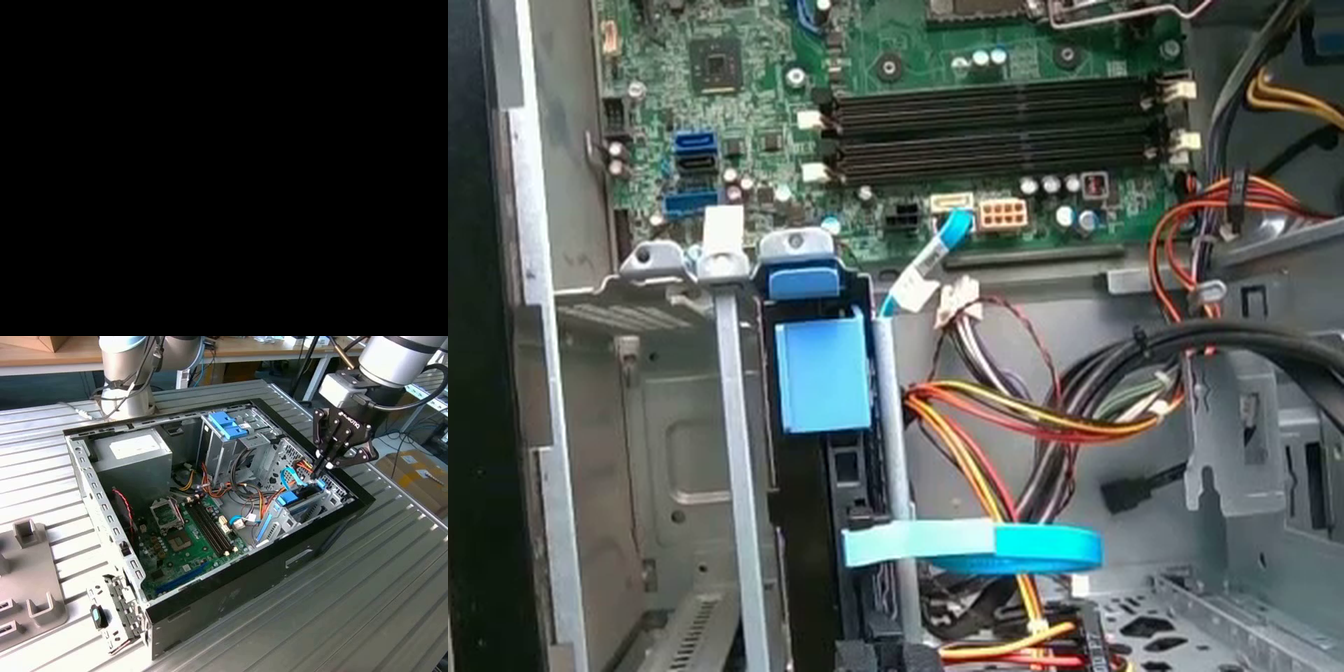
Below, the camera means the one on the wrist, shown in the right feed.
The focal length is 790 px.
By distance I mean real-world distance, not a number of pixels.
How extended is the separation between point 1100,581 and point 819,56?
257 millimetres

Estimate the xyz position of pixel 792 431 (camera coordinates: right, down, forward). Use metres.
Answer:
(-0.025, 0.023, 0.185)

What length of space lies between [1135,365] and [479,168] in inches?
9.10

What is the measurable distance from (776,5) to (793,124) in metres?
0.051

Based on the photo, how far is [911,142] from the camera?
33.2 centimetres

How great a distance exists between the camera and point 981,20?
340 millimetres

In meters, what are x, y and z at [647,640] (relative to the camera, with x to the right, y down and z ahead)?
(-0.092, 0.114, 0.281)

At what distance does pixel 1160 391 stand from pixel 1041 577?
4.01 inches

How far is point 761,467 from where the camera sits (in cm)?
19.1

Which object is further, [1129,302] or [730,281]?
[1129,302]

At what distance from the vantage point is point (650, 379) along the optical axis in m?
0.334

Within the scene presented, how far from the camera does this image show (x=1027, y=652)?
25.0cm

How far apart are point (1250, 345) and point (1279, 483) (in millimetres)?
61

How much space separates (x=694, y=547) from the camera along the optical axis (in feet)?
1.087

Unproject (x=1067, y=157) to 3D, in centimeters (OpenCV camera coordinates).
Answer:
(7.1, -7.3, 33.7)

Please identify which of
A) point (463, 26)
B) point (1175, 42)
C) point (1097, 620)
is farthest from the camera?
point (1175, 42)

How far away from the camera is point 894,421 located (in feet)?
0.647

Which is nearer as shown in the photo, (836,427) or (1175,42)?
(836,427)

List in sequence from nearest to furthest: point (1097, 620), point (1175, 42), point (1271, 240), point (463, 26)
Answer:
point (463, 26) < point (1097, 620) < point (1271, 240) < point (1175, 42)

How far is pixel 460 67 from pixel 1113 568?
0.310 meters

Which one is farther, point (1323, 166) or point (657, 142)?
point (1323, 166)

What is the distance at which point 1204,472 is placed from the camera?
301mm

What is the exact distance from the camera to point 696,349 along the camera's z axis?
0.336 meters
